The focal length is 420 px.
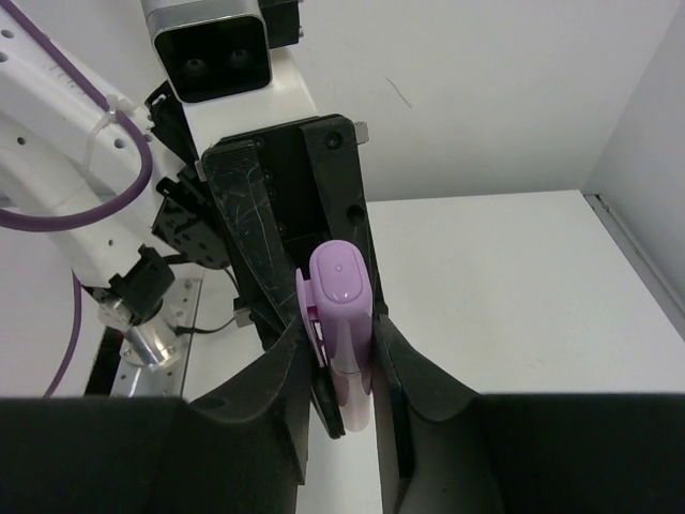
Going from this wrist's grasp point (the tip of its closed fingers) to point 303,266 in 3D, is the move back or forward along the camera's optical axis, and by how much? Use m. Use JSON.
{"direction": "forward", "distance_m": 0.050}

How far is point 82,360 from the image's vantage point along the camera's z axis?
570mm

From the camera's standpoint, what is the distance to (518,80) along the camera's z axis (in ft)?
2.415

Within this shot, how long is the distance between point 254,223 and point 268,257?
0.049 ft

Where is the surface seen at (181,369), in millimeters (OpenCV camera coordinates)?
(-221, 146, 556)

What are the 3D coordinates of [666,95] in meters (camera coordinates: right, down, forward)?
(0.531, -0.273, 0.694)

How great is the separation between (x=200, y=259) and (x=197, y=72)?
0.172m

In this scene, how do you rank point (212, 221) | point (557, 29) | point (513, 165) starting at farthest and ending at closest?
point (513, 165) → point (557, 29) → point (212, 221)

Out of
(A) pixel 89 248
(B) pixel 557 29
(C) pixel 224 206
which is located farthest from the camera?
(B) pixel 557 29

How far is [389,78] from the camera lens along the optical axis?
2.364 ft

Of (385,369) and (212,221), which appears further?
(212,221)

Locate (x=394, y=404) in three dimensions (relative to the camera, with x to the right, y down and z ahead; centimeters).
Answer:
(0.9, 2.9, 8.3)

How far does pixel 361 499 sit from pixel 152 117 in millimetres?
425

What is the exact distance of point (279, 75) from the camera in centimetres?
18.5

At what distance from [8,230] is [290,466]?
34.50 inches

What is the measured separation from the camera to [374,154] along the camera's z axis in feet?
2.736

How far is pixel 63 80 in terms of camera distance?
279 mm

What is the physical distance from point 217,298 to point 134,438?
0.632 m

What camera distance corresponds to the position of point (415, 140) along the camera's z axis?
2.675 ft

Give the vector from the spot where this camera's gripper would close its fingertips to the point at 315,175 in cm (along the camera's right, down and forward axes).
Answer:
(-1.1, -5.8, 2.4)

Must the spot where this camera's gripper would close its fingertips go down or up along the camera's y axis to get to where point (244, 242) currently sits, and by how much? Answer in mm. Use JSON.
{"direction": "up", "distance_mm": 30}

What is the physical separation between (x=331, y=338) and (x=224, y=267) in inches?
8.46

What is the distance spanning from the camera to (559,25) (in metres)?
0.669

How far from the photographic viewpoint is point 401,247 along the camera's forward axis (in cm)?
70.3

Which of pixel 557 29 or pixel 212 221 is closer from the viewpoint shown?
pixel 212 221

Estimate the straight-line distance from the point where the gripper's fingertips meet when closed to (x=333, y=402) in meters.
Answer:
0.028

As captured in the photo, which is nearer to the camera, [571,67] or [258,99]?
[258,99]
